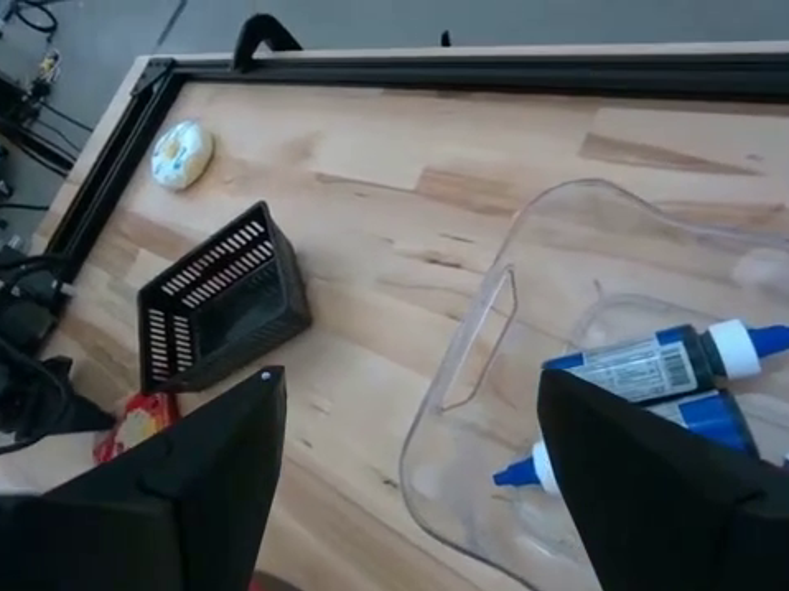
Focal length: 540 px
What is the lateral distance, with direction, from the gripper tips to the bottle at pixel (x=658, y=367) (millimetres)? Number only. Count right as positive.
+131

Advance the TCP 300 mm along its approach direction: would it remain short of the bottle at pixel (x=658, y=367)? Return a boolean.
false

